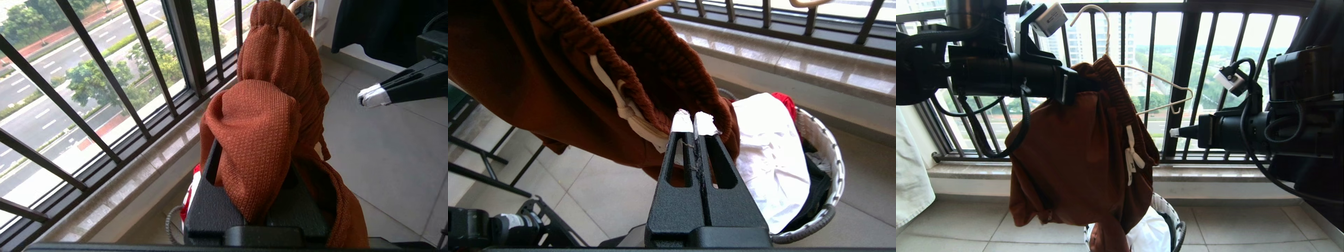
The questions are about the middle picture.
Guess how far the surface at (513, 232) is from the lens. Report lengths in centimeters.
~48.8 cm
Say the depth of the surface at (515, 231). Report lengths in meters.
~0.495 m
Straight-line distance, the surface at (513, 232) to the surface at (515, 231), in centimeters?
~0.7 cm
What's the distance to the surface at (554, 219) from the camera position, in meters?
~0.562 m
